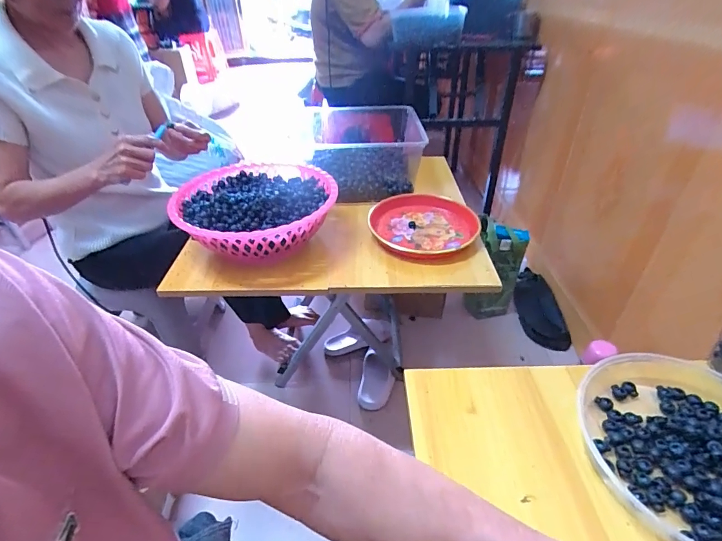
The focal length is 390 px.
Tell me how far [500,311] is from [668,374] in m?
0.79

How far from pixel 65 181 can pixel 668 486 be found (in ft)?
3.31

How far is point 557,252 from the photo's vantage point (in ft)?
4.52

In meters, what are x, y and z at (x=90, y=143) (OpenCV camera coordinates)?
(-0.548, -0.257, 0.793)

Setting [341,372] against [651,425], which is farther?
[341,372]

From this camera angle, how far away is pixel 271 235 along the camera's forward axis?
25.23 inches

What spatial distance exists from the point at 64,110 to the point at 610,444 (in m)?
1.06

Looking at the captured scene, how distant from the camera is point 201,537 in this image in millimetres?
395

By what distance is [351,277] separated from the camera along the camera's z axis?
69.7 cm

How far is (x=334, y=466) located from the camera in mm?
299

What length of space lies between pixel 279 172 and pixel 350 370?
2.040 ft

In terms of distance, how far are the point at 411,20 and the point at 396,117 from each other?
1.810 ft

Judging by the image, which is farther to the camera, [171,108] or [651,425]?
[171,108]

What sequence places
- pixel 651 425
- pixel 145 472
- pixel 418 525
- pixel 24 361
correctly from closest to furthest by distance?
1. pixel 24 361
2. pixel 145 472
3. pixel 418 525
4. pixel 651 425

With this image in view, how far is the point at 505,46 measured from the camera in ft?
4.66

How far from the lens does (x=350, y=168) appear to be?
36.54 inches

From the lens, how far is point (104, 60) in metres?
0.82

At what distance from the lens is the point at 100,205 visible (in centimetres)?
88.7

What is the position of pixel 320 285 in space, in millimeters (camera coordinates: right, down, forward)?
(-69, 26, 673)

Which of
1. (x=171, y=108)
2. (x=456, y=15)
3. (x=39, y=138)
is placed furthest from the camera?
(x=171, y=108)

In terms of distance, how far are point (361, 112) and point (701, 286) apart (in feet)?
2.89

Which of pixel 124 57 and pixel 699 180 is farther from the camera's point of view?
pixel 124 57

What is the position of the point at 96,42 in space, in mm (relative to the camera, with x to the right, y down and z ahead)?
(-542, -468, 802)
